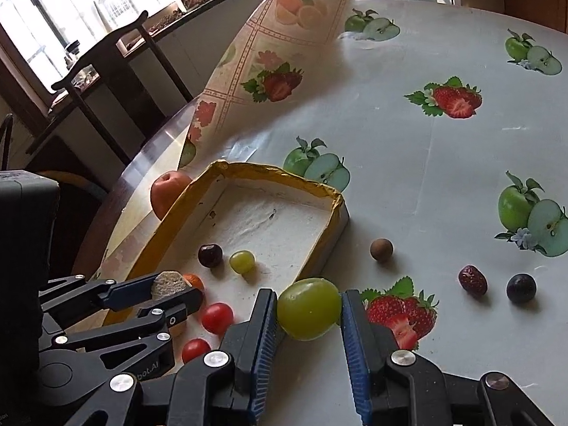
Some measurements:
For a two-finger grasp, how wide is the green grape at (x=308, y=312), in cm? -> I'd put it at 2.6 cm.
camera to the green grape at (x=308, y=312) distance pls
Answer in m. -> Around 0.115 m.
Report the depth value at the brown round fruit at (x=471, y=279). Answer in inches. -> Estimated at 9.4 in.
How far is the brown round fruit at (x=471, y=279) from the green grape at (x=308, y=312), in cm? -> Best guess: 18.7 cm.
